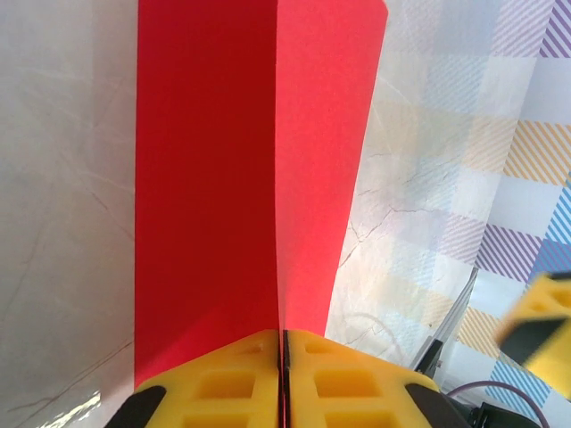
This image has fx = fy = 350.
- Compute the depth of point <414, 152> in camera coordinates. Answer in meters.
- The depth is 0.197m.
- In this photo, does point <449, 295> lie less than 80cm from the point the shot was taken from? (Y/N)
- Y
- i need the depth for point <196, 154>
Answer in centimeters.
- Roughly 8.1cm from the viewpoint.
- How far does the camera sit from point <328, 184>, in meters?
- 0.133m or so.
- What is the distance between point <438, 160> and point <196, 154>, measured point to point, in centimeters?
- I get 20.3cm.
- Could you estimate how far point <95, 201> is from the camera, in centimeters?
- Roughly 6.8cm.
